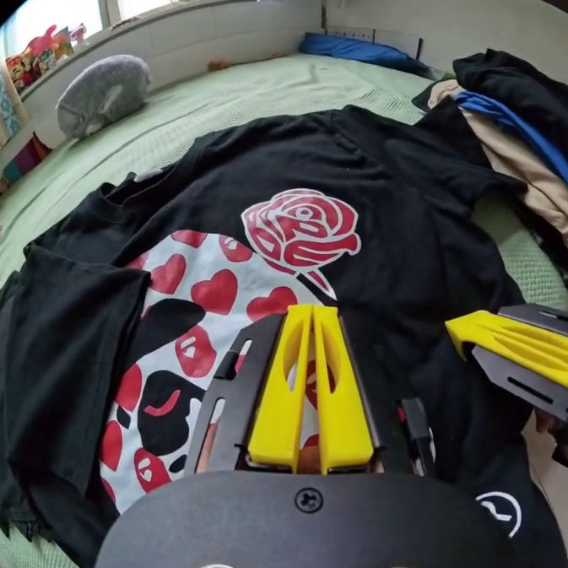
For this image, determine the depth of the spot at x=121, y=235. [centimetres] Around 27.8 centimetres
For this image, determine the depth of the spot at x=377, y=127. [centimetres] Around 31.5 centimetres
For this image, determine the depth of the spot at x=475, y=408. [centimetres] Around 13.0 centimetres
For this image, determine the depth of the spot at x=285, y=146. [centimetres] Around 32.7 centimetres
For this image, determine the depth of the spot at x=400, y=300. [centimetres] Around 18.5 centimetres
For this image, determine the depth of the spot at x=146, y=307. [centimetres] Around 22.1 centimetres
